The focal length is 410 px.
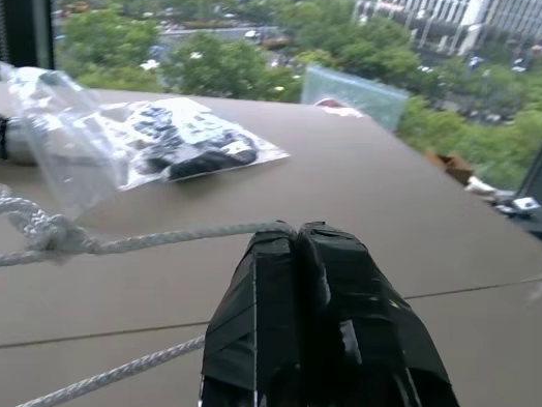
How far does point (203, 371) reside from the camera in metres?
0.061

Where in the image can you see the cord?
[147,240]

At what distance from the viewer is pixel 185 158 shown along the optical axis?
36.6 centimetres

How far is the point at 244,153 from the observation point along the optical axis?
1.409 feet

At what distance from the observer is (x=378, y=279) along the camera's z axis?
2.83 inches

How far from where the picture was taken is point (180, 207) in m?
0.334

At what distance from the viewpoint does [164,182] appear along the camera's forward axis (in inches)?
14.03

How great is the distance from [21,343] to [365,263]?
0.181 metres

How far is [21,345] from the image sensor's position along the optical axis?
0.605 ft

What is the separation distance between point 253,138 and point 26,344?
344 mm

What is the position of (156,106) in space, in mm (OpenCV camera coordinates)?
(-134, -114, 474)

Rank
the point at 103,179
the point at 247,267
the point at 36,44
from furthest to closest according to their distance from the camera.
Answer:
the point at 36,44, the point at 103,179, the point at 247,267

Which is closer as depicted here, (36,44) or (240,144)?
(240,144)

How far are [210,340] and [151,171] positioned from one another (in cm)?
29.4

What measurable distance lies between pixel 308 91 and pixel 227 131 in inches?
19.12

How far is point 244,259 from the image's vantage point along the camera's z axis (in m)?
0.084

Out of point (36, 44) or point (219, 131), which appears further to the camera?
point (36, 44)

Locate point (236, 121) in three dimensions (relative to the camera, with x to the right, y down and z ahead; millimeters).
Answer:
(-46, -106, 535)
